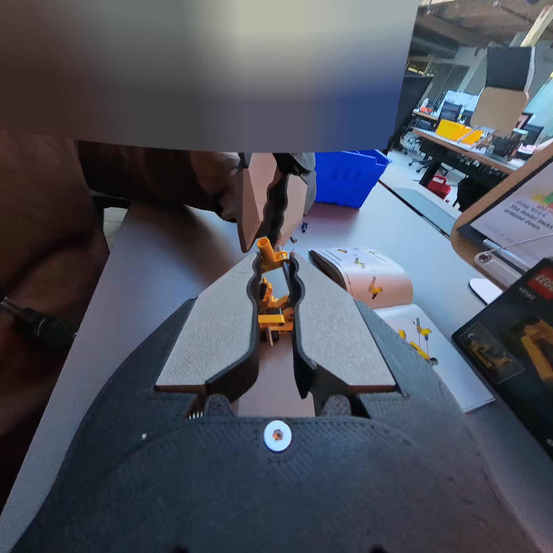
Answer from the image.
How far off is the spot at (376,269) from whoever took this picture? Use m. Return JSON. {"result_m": 0.295}
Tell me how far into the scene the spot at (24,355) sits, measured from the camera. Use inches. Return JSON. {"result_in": 7.8}
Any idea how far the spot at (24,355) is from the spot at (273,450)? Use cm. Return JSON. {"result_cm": 26.4}
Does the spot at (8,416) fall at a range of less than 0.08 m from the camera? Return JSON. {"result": false}
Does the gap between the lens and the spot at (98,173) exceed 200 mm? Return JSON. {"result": true}
